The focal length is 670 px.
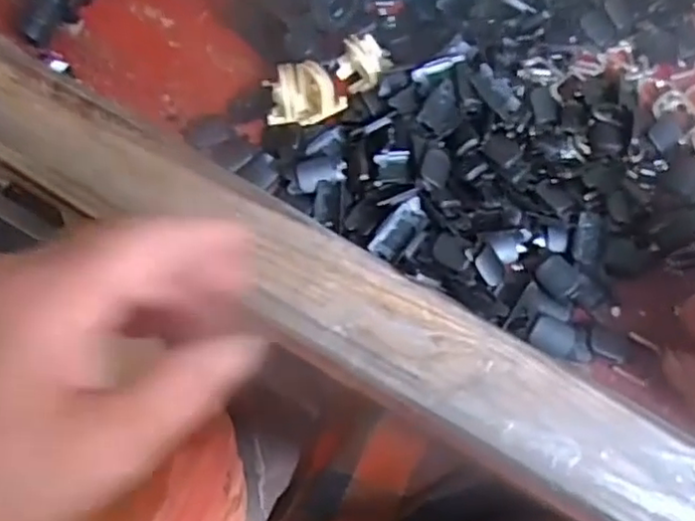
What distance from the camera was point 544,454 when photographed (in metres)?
0.24

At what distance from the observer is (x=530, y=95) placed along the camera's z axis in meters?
0.29

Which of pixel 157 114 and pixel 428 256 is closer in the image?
pixel 428 256

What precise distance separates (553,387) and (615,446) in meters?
0.03

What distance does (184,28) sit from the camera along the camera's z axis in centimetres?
32.2

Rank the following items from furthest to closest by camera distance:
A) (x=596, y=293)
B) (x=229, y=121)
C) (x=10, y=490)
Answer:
(x=229, y=121), (x=596, y=293), (x=10, y=490)

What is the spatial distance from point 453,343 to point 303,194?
90 millimetres

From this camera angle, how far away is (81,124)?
0.942ft

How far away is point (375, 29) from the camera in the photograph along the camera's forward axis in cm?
31.6

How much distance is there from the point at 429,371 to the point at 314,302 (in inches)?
2.02

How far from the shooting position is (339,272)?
26.6 cm

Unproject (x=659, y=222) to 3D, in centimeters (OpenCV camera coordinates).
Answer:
(13.1, -1.6, 28.1)

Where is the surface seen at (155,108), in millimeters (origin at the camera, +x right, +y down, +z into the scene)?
(-88, -69, 307)

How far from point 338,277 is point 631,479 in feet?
0.43

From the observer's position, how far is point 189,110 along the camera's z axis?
30.9cm

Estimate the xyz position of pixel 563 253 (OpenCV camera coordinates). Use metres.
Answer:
(0.090, -0.003, 0.280)

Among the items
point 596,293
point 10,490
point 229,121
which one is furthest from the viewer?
point 229,121

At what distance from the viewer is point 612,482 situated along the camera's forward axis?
240 mm

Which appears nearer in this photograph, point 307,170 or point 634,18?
point 307,170

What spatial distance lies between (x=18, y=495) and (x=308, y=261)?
0.438 ft

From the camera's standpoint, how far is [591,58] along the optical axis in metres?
0.31

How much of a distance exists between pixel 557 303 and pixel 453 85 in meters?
0.10

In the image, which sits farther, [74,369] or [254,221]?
[254,221]
